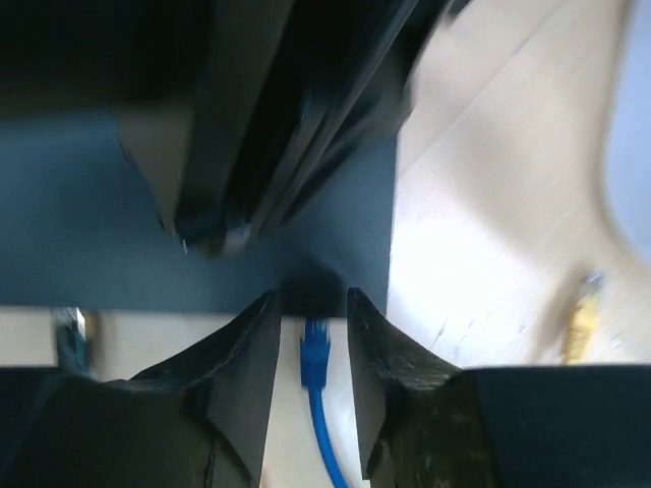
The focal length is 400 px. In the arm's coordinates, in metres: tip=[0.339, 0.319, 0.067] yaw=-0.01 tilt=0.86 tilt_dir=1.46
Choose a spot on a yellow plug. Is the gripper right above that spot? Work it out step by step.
Yellow plug: at (584, 320)
Where the gripper would land: (310, 293)
Gap right in the picture ≈ 0.122 m
Gap up in the picture ≈ -0.016 m
Picture right, in the arm's axes = (cos(yaw), sin(yaw)) = (cos(-0.01), sin(-0.01)) = (1.000, -0.010)
Picture up, in the arm's axes = (-sin(yaw), cos(yaw)) = (0.010, 1.000)
Move = gap right × picture right + gap up × picture up = 0.122 × (1.000, -0.010) + (-0.016) × (0.010, 1.000) = (0.122, -0.017) m
New position = tip + move = (0.339, 0.319) + (0.122, -0.017) = (0.461, 0.302) m
Distance to move = √(0.122² + (-0.017)²) = 0.123 m
Lined up (within 0.02 m)? 0.123 ≥ 0.02, so no
